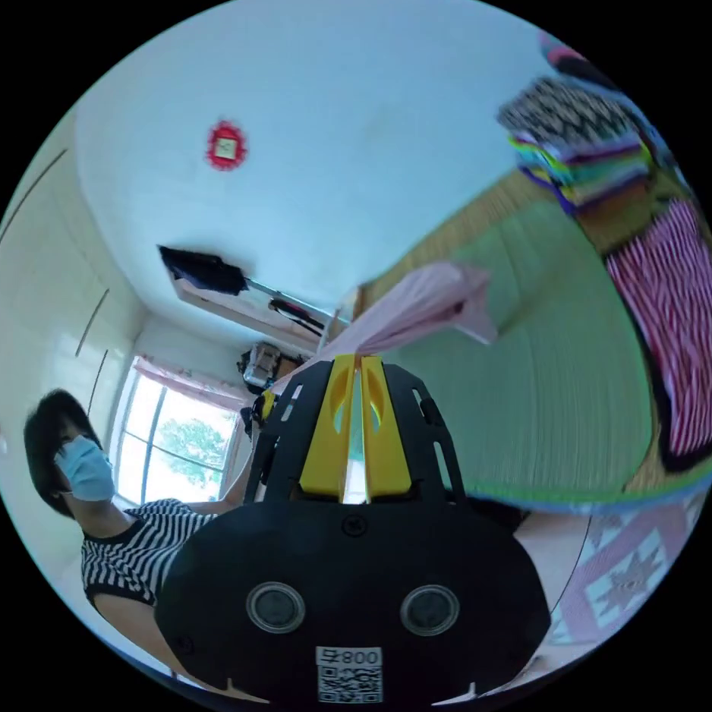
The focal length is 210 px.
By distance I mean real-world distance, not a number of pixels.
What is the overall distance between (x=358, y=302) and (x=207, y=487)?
4.16 metres

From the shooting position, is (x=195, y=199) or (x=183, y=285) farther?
(x=183, y=285)

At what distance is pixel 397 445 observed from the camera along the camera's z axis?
0.07m

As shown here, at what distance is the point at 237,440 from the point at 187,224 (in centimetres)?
338.4

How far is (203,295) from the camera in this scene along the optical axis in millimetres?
2297

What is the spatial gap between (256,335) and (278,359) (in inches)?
19.84

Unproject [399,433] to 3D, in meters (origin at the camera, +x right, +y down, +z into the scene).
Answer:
(0.016, 0.028, 0.074)

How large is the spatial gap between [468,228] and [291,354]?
2.95 metres

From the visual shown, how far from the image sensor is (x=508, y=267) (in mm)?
515

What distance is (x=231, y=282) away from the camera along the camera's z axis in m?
1.57

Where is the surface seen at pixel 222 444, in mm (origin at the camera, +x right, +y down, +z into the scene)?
(-2412, 1571, 3196)

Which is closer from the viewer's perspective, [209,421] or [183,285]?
[183,285]

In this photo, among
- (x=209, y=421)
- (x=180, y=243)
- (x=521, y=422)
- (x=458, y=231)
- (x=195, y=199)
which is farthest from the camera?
(x=209, y=421)

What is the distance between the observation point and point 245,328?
271.4 cm

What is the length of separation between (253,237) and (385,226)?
0.89 metres

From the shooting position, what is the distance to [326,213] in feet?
3.36

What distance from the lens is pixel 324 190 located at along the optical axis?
0.89m

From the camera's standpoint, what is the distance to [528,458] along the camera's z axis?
314 millimetres

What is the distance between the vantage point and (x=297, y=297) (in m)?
1.86

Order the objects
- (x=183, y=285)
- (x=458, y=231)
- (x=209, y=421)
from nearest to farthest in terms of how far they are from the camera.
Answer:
1. (x=458, y=231)
2. (x=183, y=285)
3. (x=209, y=421)

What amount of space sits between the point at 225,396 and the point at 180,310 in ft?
5.33

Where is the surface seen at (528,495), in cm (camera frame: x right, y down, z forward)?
(33.8, 26.9, 27.7)

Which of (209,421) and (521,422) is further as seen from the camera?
(209,421)
